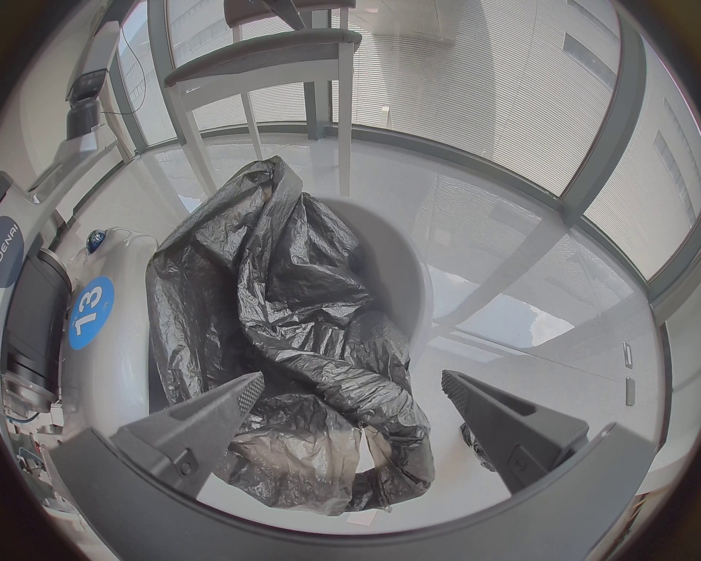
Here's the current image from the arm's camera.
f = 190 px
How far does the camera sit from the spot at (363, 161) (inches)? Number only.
28.0

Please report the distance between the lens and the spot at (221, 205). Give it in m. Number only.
0.141

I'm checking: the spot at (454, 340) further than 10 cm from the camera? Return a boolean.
true

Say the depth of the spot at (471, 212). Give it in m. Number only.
0.548

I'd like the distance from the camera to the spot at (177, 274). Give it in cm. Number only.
12.3

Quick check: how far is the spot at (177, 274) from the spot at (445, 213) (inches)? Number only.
25.2

